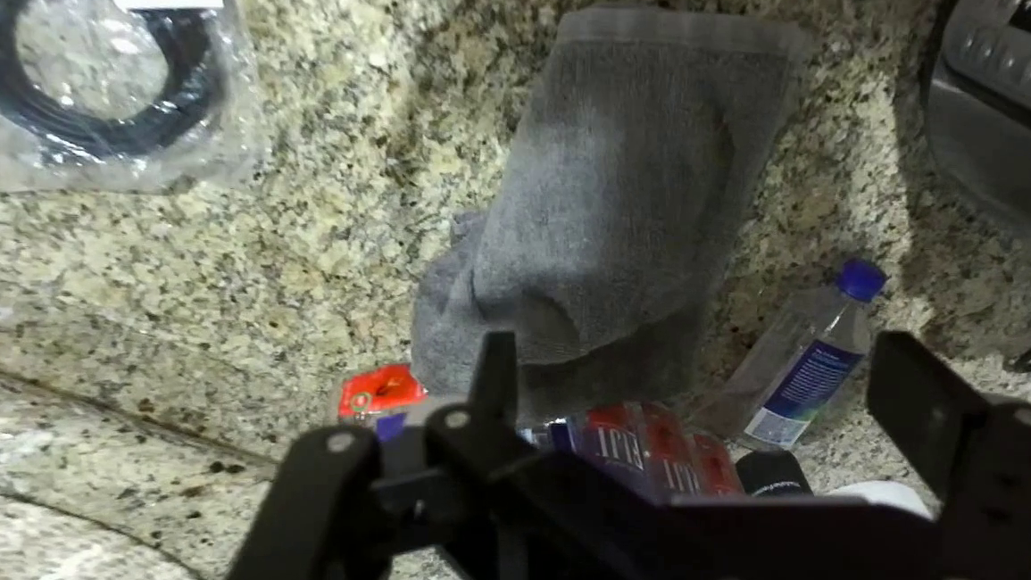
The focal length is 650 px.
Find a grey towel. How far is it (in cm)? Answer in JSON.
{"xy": [616, 184], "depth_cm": 39.7}
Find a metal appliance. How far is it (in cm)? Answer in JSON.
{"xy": [1018, 166], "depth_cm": 34.2}
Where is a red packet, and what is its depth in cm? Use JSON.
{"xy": [379, 391], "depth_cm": 49.3}
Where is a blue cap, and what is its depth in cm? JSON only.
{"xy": [862, 280], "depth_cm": 48.1}
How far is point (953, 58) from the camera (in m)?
0.360
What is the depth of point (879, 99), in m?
0.448
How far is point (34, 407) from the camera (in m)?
0.398
